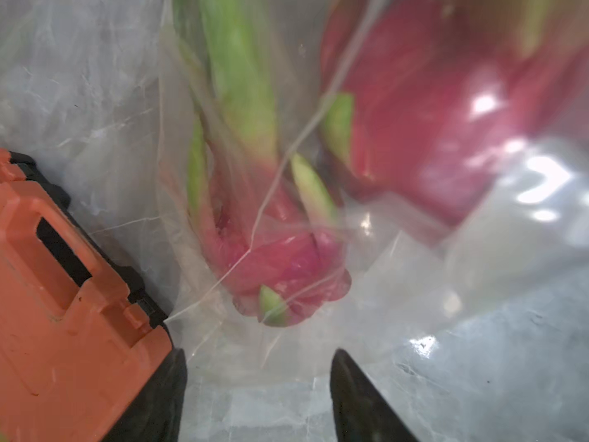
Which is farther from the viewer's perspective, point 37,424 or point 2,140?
point 2,140

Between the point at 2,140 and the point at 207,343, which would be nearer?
the point at 207,343

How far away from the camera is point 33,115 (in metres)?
0.269

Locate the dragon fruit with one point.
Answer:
(432, 107)

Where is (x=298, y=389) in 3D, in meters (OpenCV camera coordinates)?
(0.001, 0.130, 0.238)

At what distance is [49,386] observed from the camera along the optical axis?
0.219 meters

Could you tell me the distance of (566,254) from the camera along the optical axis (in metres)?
0.199

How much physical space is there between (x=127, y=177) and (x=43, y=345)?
155 mm

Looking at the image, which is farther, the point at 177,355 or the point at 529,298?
the point at 529,298

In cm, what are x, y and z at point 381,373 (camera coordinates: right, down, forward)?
(6.4, 10.8, 22.5)

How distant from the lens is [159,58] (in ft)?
0.775

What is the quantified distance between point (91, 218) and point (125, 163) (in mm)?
70

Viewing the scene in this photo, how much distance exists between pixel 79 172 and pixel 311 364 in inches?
11.34

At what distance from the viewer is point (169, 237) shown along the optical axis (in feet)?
0.816

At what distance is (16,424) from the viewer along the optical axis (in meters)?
0.229

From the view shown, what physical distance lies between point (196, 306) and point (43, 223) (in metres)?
0.174

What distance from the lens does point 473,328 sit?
0.211 metres

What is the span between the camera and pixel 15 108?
0.273 m
